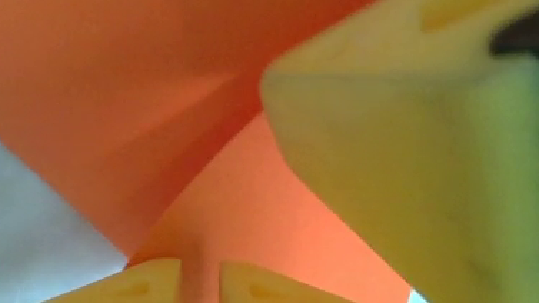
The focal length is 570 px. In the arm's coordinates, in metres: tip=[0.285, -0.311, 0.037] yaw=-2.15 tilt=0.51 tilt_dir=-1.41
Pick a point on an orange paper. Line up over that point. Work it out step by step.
Orange paper: at (246, 212)
Going straight down, the gripper lands at: (188, 270)
Gap right in the picture ≈ 0.011 m
Gap up in the picture ≈ 0.010 m
Picture right, in the arm's axes = (cos(yaw), sin(yaw)) = (cos(-2.15), sin(-2.15)) = (-0.547, -0.837)
Picture up, in the arm's axes = (-sin(yaw), cos(yaw)) = (0.837, -0.547)
Move = gap right × picture right + gap up × picture up = 0.011 × (-0.547, -0.837) + 0.010 × (0.837, -0.547) = (0.002, -0.015) m
New position = tip + move = (0.285, -0.311) + (0.002, -0.015) = (0.287, -0.326) m
Length of the move = √(0.002² + (-0.015)²) = 0.015 m
Lined up to begin with (within 0.02 m)? 0.015 < 0.02, so yes
